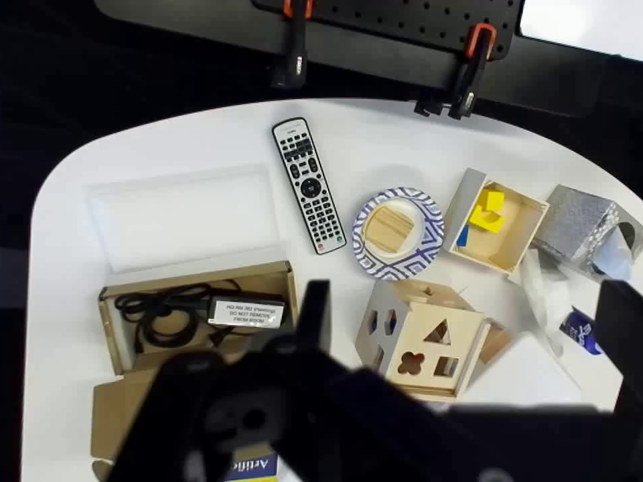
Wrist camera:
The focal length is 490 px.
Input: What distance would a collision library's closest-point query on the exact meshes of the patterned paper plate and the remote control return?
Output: 0.3 inches
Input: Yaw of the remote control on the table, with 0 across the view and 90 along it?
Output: 71 deg
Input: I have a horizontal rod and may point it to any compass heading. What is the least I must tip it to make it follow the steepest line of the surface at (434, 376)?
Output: 7 deg
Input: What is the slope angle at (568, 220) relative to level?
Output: 88 deg
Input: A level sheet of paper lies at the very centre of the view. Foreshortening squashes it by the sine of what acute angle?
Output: 69 deg
